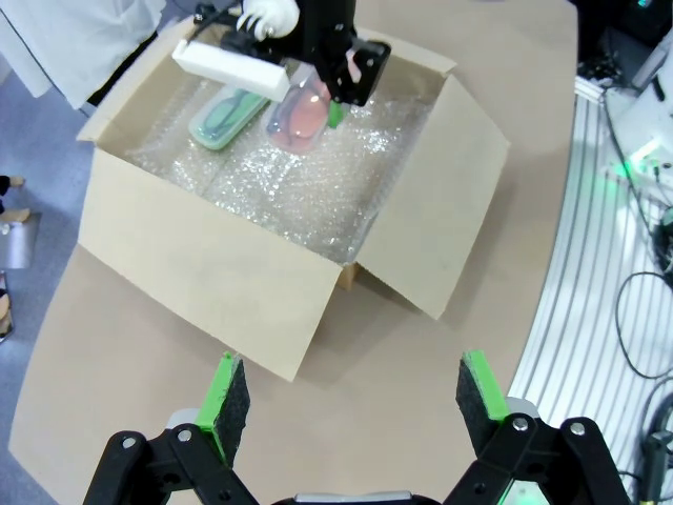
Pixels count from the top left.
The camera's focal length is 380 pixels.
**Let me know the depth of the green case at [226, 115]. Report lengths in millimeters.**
458 millimeters or so.

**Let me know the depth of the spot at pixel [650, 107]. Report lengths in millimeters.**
503 millimeters or so.

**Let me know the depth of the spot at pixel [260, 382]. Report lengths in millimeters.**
402 millimeters or so.

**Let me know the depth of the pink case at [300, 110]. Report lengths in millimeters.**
358 millimeters or so.

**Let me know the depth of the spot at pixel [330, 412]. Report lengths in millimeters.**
390 millimeters or so.

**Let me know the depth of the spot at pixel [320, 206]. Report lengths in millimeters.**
443 millimeters or so.

